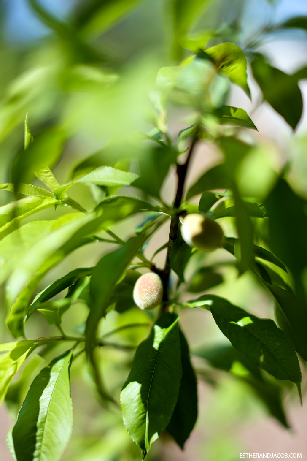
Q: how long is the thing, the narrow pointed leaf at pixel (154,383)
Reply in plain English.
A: Around 9.3 centimetres, longest side.
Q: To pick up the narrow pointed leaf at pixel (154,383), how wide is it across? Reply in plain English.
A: Maybe 3.3 centimetres.
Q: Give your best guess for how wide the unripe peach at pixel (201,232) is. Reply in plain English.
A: 2.5 centimetres wide.
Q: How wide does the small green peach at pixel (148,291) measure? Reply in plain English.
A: About 2.0 centimetres.
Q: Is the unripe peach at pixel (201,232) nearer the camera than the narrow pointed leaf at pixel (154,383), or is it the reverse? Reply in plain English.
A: The unripe peach is closer.
